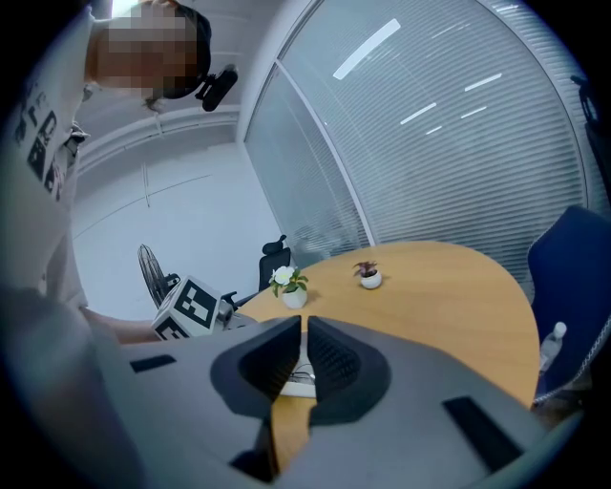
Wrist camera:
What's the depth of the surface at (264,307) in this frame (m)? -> 0.589 m.
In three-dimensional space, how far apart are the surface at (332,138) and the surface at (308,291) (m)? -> 0.857 m.
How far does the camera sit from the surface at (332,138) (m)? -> 0.733 m.
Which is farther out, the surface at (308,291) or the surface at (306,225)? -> The surface at (306,225).
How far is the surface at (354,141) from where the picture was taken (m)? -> 0.654 m.
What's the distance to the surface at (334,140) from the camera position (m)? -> 0.733 m.
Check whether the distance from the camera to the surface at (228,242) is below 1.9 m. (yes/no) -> Yes.
